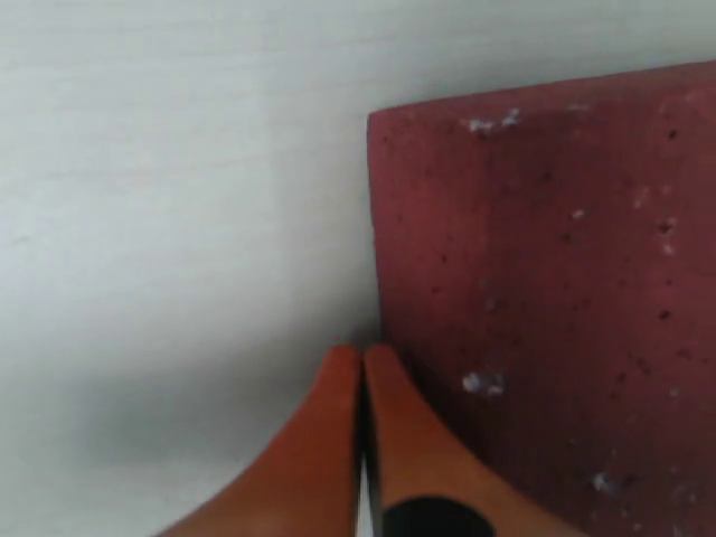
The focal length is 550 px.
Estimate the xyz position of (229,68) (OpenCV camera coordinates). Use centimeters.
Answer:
(-2.7, -3.8, 11.9)

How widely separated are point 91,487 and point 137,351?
32 mm

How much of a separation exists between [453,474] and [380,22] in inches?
3.91

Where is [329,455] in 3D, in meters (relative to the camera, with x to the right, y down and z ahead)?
(-0.004, 0.029, 0.075)

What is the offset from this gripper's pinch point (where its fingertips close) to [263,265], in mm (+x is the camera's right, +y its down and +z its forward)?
(-24, -27, 11)

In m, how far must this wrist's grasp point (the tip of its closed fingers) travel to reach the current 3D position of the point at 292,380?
0.025

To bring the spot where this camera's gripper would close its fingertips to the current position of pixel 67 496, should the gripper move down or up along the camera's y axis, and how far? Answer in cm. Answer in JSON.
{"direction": "down", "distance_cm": 2.4}

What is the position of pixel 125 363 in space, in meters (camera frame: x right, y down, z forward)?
(-0.050, 0.026, 0.122)

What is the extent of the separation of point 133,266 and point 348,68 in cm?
6.5

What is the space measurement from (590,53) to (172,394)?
0.135 meters

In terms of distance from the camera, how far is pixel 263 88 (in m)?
0.122

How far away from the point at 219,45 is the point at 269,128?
0.020 meters

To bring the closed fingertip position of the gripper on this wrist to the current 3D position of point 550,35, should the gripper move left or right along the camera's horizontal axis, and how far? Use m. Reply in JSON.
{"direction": "right", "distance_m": 0.048}

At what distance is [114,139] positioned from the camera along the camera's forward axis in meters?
0.114

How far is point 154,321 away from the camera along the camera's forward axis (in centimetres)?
12.3

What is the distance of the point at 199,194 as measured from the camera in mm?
122

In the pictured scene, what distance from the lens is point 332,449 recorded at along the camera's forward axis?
7.7cm

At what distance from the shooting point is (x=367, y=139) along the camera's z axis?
0.406 ft

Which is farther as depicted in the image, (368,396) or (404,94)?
(404,94)

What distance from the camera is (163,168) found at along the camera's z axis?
4.67 inches

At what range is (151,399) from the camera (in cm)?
12.5

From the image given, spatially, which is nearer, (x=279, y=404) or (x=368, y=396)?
(x=368, y=396)

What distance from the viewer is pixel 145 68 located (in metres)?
0.114

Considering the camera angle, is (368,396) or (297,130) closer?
(368,396)

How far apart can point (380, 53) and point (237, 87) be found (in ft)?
0.113
